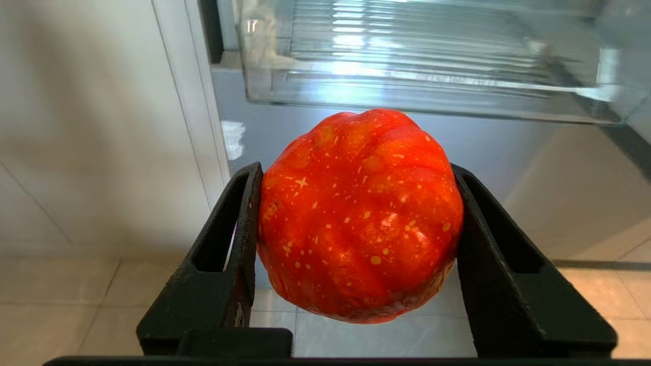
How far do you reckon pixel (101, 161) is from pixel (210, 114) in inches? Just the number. 12.1
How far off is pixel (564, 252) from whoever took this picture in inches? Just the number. 43.4
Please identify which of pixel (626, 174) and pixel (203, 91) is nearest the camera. pixel (203, 91)
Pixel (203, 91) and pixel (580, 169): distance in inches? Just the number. 34.0
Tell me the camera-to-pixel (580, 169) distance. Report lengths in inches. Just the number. 31.1
